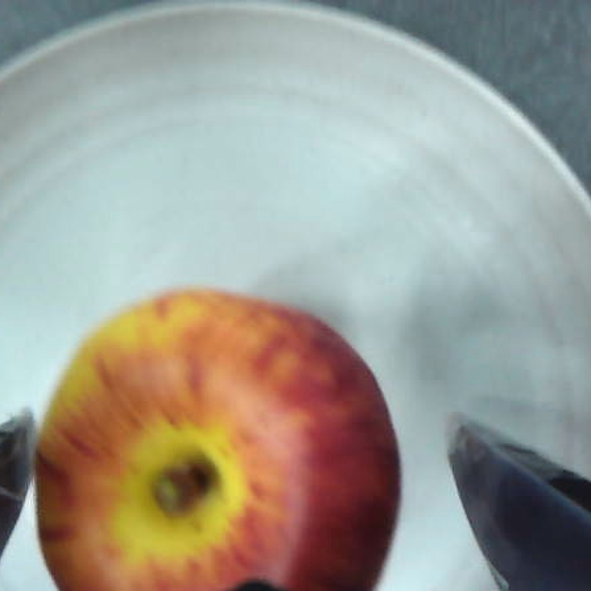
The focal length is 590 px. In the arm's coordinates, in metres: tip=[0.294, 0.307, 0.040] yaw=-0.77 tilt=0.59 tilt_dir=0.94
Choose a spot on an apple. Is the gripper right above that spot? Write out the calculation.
Apple: pixel (217, 457)
Going straight down, the gripper lands at: (246, 429)
Gap right in the image: about -0.002 m
Gap up in the image: about -0.006 m
Image right, in the arm's axes = (cos(yaw), sin(yaw)) = (cos(-0.77), sin(-0.77)) = (0.718, -0.696)
Image up, in the arm's axes = (-sin(yaw), cos(yaw)) = (0.696, 0.718)
Move = gap right * image right + gap up * image up = -0.002 * (0.718, -0.696) + (-0.006) * (0.696, 0.718) = (-0.006, -0.003) m
New position = tip + move = (0.294, 0.307) + (-0.006, -0.003) = (0.288, 0.304) m
Distance to move = sqrt((-0.006)^2 + (-0.003)^2) = 0.007 m
Lined up (within 0.02 m)? 0.007 < 0.02, so yes
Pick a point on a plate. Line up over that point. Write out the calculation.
Plate: pixel (276, 172)
Going straight down, the gripper lands at: (246, 429)
Gap right in the image: about 0.006 m
Gap up in the image: about 0.073 m
Image right, in the arm's axes = (cos(yaw), sin(yaw)) = (cos(-0.77), sin(-0.77)) = (0.718, -0.696)
Image up, in the arm's axes = (-sin(yaw), cos(yaw)) = (0.696, 0.718)
Move = gap right * image right + gap up * image up = 0.006 * (0.718, -0.696) + 0.073 * (0.696, 0.718) = (0.055, 0.048) m
New position = tip + move = (0.294, 0.307) + (0.055, 0.048) = (0.349, 0.355) m
Distance to move = sqrt(0.055^2 + 0.048^2) = 0.073 m
Already lined up (within 0.02 m)? 0.073 >= 0.02, so no
